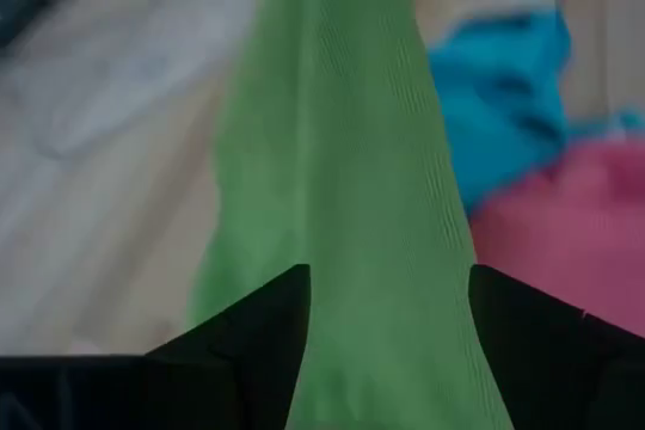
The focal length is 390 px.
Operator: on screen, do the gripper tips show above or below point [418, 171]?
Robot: Below.
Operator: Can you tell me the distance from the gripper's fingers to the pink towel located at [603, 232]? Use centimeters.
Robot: 10.9 cm.
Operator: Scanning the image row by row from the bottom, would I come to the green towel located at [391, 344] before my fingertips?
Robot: Yes.
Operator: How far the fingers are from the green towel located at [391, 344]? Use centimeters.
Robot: 10.2 cm.
